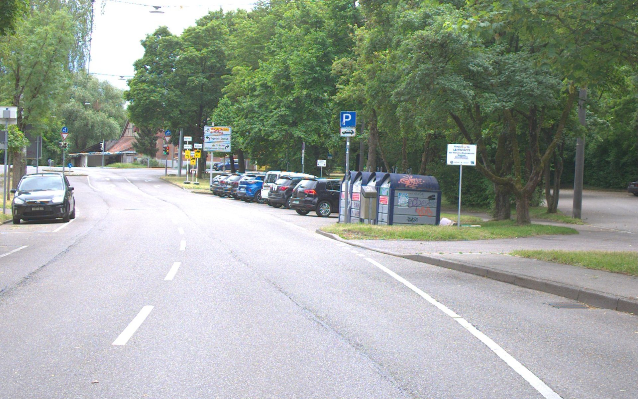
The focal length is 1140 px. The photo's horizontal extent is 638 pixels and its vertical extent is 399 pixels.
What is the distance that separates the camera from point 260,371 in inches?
353

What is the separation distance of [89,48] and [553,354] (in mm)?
55522

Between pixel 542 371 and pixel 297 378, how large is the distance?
77.3 inches

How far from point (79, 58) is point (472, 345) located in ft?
190

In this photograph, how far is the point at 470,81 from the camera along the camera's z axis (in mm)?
27817

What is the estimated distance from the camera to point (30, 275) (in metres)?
17.0

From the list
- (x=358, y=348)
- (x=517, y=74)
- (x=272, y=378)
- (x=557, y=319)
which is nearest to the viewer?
(x=272, y=378)

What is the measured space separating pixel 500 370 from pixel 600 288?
569 centimetres

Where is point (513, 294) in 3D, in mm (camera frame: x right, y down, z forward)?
(2560, 1278, 14819)

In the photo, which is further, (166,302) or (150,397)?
(166,302)

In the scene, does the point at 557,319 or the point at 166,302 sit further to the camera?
the point at 166,302

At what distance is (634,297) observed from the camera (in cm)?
1330

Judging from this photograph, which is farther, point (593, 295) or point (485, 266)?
point (485, 266)

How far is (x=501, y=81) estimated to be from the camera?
95.8 feet

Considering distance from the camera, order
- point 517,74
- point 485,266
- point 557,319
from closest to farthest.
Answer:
point 557,319 < point 485,266 < point 517,74

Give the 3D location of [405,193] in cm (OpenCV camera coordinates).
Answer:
(244, -5, 3113)

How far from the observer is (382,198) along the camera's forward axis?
29993 mm

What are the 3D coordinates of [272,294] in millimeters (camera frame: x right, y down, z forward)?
(-570, 1257, 14549)

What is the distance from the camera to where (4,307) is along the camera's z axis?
13051mm

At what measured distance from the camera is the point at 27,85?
55.8 m

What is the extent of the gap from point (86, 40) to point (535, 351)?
54.7 meters

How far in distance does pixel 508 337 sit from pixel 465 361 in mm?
1487

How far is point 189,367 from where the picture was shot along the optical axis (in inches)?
358
